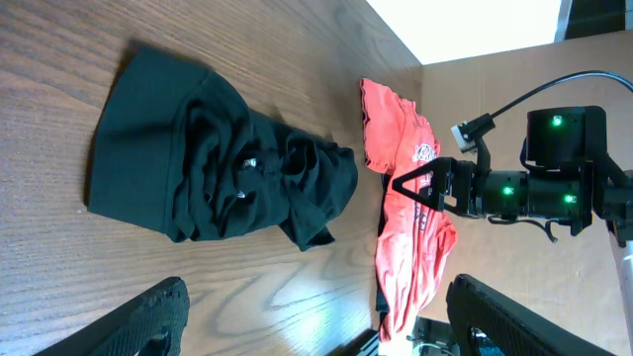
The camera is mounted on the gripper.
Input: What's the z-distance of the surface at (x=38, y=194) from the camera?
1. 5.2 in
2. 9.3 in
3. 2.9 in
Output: 2
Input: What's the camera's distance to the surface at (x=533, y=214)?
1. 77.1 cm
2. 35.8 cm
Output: 2
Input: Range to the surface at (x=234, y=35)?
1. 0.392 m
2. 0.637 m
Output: 1
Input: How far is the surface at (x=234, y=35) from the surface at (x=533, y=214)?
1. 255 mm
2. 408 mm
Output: 2
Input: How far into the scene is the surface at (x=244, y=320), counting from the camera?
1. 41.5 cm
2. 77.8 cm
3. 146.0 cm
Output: 1
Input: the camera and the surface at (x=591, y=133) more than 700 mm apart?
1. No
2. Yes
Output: 1
